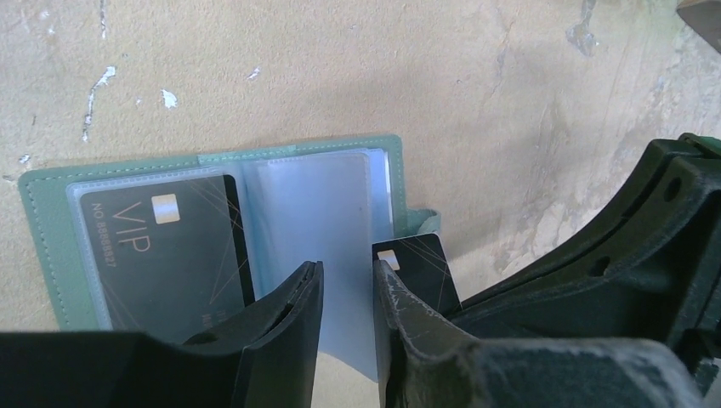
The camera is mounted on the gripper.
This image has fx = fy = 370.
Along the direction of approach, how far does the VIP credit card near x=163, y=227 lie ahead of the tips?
0.9 cm
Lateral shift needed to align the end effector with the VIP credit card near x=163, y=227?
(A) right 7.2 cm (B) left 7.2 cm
B
